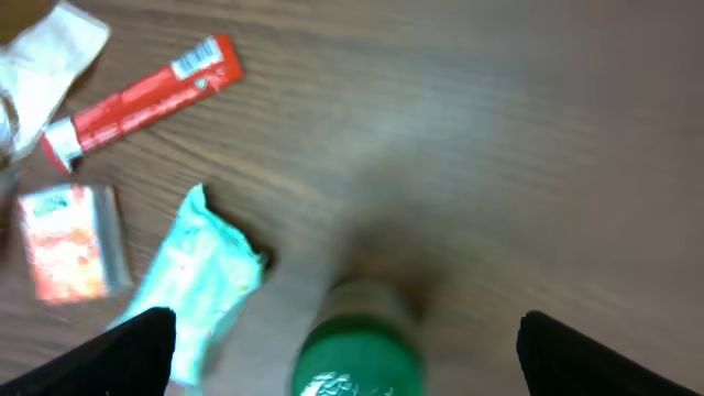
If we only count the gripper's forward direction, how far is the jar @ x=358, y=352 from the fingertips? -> Roughly 1.7 inches.
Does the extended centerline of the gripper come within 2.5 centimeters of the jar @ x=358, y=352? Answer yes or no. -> no
